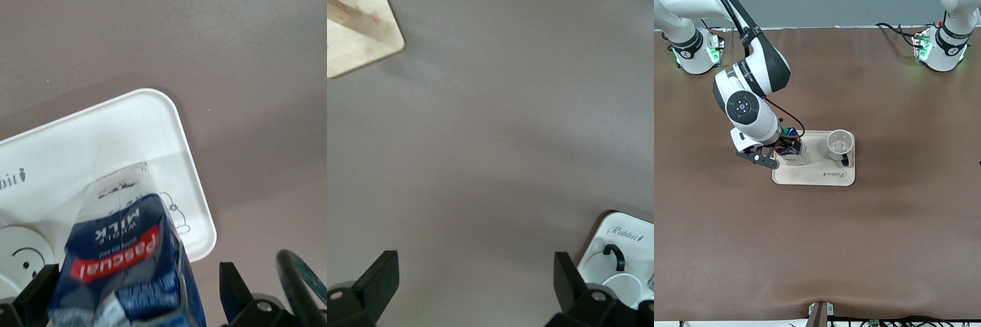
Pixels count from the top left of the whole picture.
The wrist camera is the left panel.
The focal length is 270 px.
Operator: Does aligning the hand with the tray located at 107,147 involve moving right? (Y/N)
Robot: N
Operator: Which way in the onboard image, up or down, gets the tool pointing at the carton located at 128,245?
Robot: Nudge it up.
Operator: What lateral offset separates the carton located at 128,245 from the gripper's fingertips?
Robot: Around 4mm to the left.
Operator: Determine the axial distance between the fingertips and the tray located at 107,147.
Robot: Approx. 149mm.
